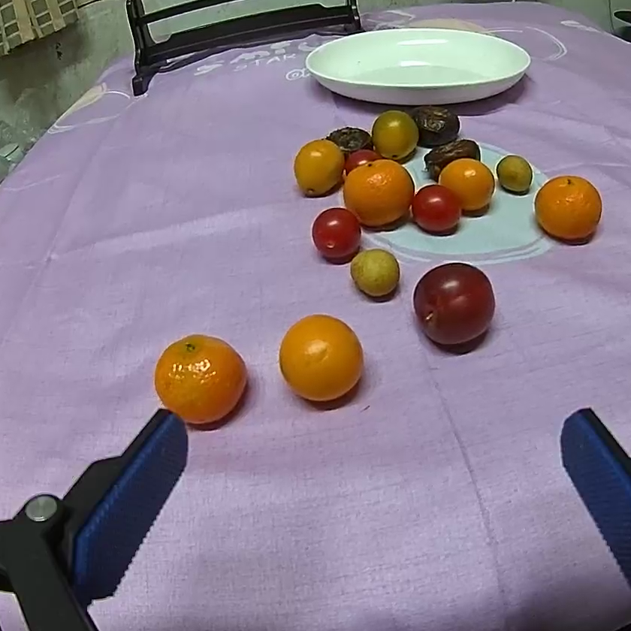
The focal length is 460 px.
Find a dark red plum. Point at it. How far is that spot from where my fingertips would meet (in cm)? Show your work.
Where the fingertips would meet: pixel (371, 400), depth ≈ 13.1 cm
Dark red plum: pixel (453, 304), depth ≈ 20.2 cm
Forward = object depth - fingertip depth = 20.2 - 13.1 = 7.1 cm
Right of the fingertips ≈ 3.6 cm
Down from the fingertips ≈ -2.4 cm
Distance = √(forward² + right² + down²) = √(7.1² + 3.6² + (-2.4)²) = 8.3 cm
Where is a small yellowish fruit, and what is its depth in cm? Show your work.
Location: (373, 273)
Edges: (370, 248), (382, 300)
Apparent span = √((382 - 370)² + (300 - 248)²) = 53 px
Real span ≈ 2.7 cm
Distance from the camera = focal length × real span / apparent span = 460 × 2.7 / 53 = 23.4 cm
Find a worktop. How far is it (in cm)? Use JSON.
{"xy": [86, 269], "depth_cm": 28.0}
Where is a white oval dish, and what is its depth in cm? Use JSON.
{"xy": [418, 66], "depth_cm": 50.9}
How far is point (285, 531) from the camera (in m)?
0.152
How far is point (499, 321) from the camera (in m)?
0.225
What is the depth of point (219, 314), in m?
0.243
